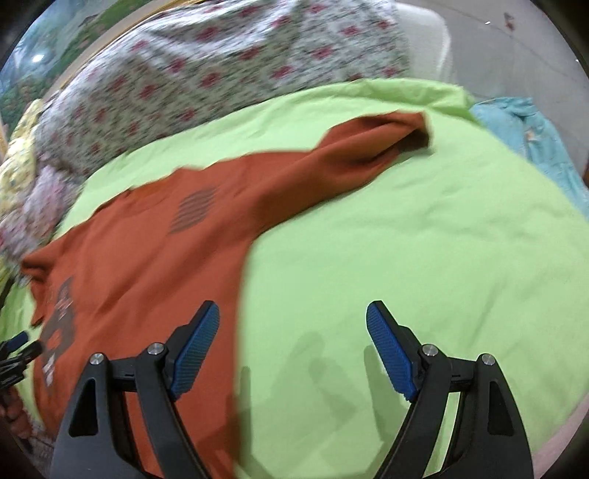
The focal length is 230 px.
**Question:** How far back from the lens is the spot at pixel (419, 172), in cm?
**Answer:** 25.8 cm

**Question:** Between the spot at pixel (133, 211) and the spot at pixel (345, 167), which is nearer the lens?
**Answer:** the spot at pixel (345, 167)

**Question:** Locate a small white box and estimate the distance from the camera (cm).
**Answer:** No small white box in view, so I can't say.

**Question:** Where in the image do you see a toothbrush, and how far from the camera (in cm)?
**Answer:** There isn't a toothbrush in this view.

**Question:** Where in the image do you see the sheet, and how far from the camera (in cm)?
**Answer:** (423, 240), 19.1 cm

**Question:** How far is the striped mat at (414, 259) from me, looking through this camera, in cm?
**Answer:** I can't tell, because I don't see any striped mat.

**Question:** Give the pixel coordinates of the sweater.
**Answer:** (147, 258)

